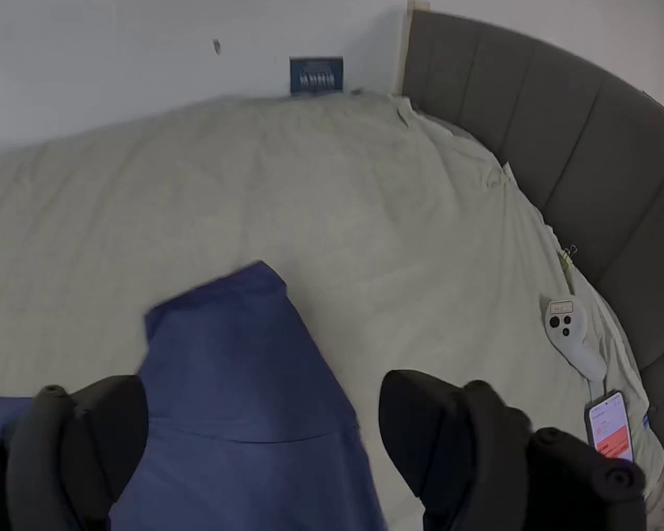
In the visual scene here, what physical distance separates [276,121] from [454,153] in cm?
40.6

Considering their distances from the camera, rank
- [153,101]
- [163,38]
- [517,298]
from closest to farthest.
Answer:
[517,298]
[163,38]
[153,101]

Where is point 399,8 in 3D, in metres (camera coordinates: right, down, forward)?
(0.271, -0.808, 0.715)

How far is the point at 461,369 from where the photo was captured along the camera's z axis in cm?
29.8

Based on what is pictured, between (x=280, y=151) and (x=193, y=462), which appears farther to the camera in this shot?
(x=280, y=151)

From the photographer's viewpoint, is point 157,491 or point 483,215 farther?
point 483,215

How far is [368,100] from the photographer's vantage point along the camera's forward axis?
29.91 inches

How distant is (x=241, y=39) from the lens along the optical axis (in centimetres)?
67.4

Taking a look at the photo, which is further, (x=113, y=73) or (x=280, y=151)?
(x=113, y=73)

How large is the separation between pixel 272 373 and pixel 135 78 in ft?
3.031

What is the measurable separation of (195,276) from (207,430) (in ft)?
0.613

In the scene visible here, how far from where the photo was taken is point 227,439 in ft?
0.742

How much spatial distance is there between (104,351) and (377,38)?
1073 mm

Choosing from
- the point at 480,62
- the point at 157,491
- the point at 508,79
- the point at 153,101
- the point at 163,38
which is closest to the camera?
the point at 157,491

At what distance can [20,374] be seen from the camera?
20.4 centimetres

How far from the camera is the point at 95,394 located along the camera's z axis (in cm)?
6.6

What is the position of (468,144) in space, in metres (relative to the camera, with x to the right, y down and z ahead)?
(0.293, -0.238, 0.553)

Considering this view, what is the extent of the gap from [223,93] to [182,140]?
1.084 feet

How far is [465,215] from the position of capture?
0.444 metres

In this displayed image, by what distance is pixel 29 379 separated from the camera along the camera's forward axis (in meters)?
0.205

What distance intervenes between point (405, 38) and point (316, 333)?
0.893 meters

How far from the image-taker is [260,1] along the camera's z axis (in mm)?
604

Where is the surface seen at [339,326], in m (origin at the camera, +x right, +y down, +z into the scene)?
(0.010, 0.066, 0.319)
